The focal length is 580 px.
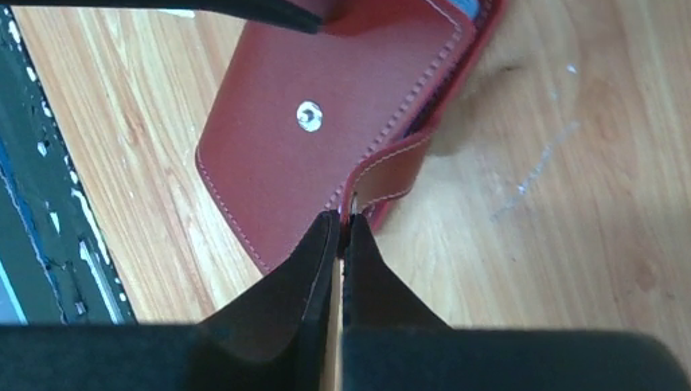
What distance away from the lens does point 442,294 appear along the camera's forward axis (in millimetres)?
207

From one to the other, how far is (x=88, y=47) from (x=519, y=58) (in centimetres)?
20.4

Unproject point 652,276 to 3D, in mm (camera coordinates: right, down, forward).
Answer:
(88, 23, 164)

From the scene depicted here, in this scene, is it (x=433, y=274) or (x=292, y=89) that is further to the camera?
(x=433, y=274)

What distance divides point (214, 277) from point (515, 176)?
0.514ft

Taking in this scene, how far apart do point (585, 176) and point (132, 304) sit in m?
0.25

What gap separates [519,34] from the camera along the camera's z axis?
0.16 meters

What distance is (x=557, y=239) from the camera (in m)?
0.18

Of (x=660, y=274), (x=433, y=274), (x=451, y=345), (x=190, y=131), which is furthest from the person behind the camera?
(x=190, y=131)

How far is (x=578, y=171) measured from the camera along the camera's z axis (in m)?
0.17

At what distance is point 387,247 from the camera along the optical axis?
21.3 cm

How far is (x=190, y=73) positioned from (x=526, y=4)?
141 millimetres

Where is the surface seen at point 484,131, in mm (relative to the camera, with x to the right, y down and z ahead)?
(43, -20, 177)

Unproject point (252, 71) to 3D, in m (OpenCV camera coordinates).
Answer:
(-0.031, -0.042, 0.195)

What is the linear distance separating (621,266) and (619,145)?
37mm

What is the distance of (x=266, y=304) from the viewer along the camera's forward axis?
0.09 metres

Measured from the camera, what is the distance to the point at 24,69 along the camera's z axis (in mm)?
306

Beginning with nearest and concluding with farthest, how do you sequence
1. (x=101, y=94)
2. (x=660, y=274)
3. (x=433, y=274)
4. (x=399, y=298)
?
(x=399, y=298), (x=660, y=274), (x=433, y=274), (x=101, y=94)

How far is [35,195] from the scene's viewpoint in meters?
0.34

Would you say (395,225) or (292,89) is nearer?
(292,89)

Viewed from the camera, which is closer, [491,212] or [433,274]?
[491,212]

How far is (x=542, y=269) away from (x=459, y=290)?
1.26 inches

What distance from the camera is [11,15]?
0.30 m
